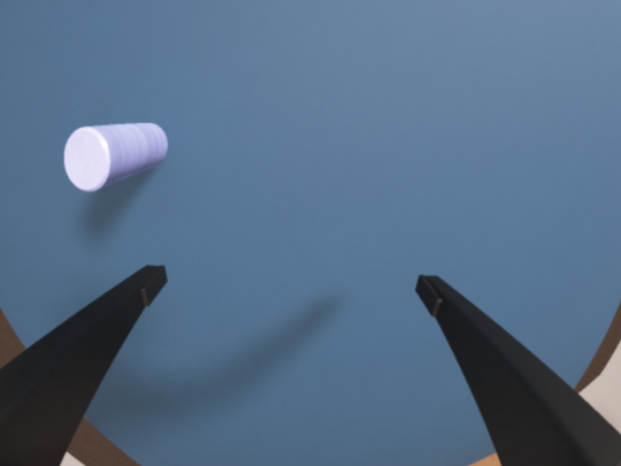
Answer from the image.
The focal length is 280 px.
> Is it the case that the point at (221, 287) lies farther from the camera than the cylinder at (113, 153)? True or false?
true
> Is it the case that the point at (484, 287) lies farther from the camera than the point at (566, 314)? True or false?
false
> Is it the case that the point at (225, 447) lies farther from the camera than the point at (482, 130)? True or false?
true
